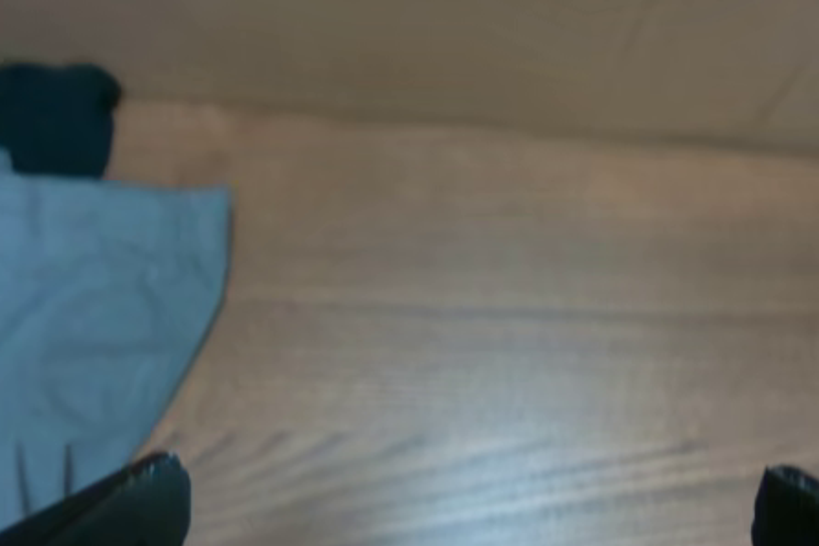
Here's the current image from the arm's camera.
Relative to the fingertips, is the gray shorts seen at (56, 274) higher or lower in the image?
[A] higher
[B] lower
A
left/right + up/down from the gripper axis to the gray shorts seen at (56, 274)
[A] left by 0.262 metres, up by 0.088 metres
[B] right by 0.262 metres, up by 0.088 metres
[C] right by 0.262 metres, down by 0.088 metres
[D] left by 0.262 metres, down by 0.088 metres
D
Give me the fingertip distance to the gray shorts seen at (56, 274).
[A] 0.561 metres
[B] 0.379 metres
B
